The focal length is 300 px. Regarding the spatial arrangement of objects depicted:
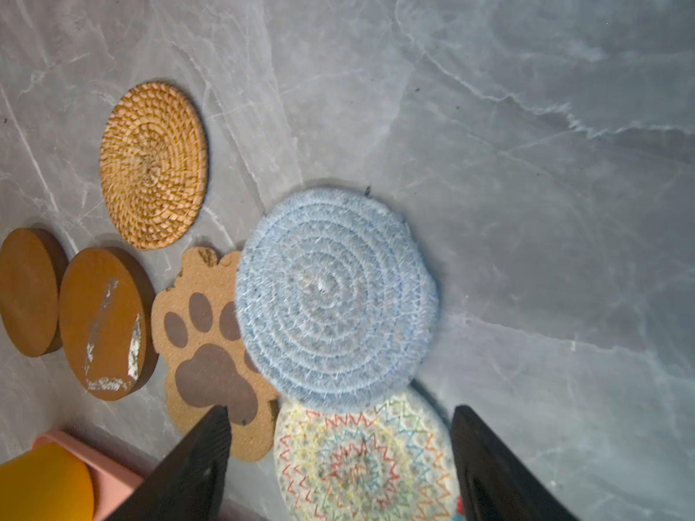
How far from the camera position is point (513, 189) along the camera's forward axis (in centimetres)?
12.5

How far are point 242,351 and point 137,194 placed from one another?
0.13 metres

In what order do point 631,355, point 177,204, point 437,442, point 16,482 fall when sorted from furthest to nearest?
point 16,482, point 177,204, point 437,442, point 631,355

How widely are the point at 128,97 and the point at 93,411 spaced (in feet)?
0.79

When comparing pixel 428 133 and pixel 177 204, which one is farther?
pixel 177 204

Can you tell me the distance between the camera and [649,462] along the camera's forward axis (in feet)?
0.37

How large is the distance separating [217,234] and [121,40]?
0.16 metres

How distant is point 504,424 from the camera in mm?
132

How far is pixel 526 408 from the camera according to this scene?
0.13m

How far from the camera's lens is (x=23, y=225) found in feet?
0.92

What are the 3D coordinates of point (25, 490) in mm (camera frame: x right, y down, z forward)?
(-232, 155, 215)

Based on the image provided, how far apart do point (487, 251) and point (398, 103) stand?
77mm

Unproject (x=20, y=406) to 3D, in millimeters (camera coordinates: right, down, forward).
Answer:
(-334, 140, 304)

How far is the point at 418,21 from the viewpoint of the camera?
0.14 m

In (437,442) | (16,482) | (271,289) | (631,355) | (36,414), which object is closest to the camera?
(631,355)

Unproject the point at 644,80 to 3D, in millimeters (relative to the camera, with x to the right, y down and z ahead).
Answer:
(108, -62, 107)

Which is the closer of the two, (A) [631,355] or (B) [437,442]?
(A) [631,355]

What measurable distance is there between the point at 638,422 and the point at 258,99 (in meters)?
0.22

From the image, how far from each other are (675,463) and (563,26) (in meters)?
0.16

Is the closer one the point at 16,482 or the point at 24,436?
the point at 16,482

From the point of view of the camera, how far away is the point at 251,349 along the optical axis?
16.3 centimetres

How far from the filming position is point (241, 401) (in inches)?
7.17

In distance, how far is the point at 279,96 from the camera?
0.17 metres
